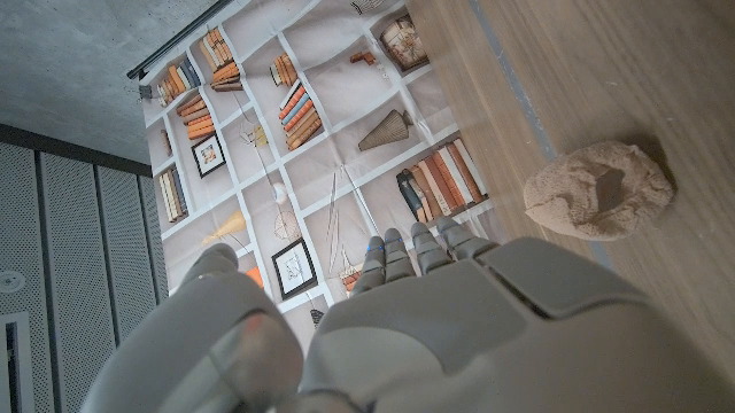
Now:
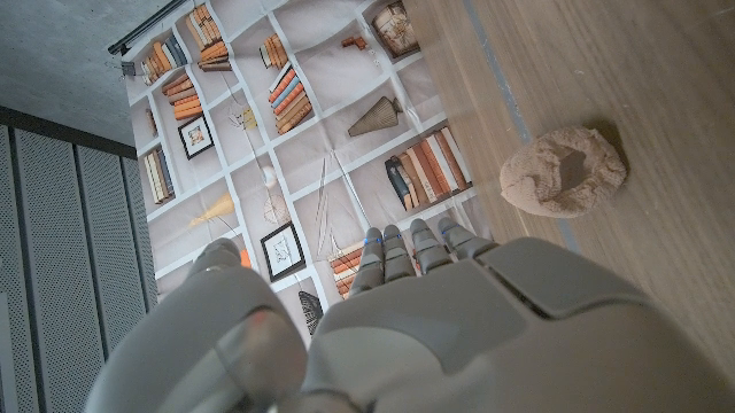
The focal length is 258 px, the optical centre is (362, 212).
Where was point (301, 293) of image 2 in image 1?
[313, 311]
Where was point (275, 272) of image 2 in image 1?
[286, 290]
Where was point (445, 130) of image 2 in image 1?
[457, 141]
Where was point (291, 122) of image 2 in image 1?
[300, 138]
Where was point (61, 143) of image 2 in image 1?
[83, 165]
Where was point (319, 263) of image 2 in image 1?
[331, 280]
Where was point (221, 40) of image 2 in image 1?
[232, 61]
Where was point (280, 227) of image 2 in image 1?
[292, 244]
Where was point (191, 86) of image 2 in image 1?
[204, 106]
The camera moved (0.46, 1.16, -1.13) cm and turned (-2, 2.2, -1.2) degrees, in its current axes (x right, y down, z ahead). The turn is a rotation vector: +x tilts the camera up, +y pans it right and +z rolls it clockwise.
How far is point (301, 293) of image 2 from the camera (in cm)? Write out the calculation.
Same point in image 1: (313, 311)
Lens distortion: small, but non-square pixels can throw off triangulation
Estimated depth ≈ 59.2 cm
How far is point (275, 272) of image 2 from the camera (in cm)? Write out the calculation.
Same point in image 1: (286, 290)
Lens distortion: small
With the camera's turn undone = (286, 290) rotated by (2, -2.2, 1.2) degrees = (274, 279)
Parallax in y = 279 − 272 = 7 px, too small to triangulate
Estimated depth ≈ 61.4 cm
